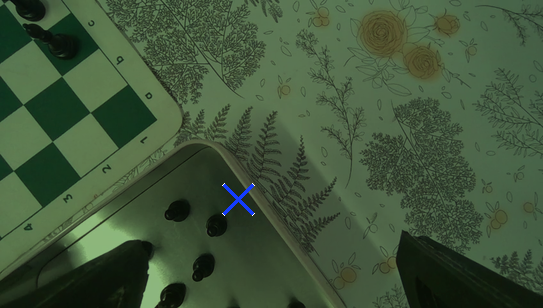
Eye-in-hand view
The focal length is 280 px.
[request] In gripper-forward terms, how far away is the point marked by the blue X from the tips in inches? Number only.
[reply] 4.2
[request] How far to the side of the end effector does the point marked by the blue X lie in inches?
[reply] 1.2 left
